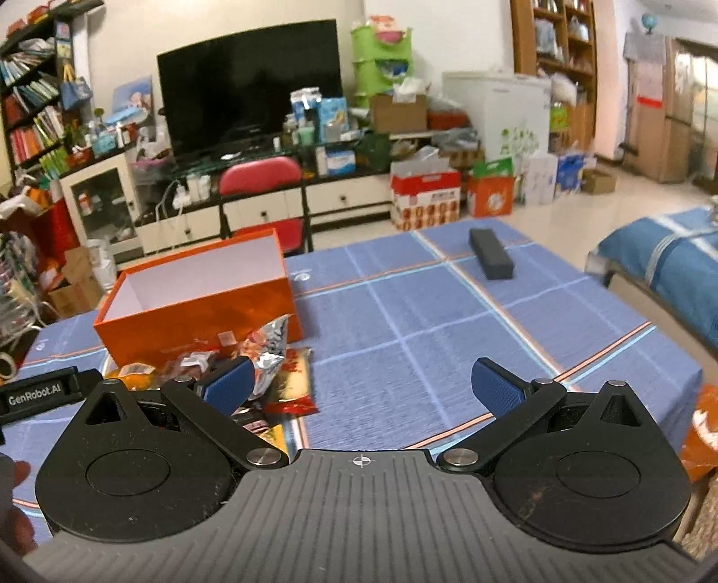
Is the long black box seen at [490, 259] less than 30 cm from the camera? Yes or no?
No.
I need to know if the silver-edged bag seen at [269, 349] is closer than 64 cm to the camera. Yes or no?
Yes.
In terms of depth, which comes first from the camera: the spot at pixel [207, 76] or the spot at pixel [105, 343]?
The spot at pixel [105, 343].
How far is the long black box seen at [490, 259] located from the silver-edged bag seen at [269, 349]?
39.9 cm.
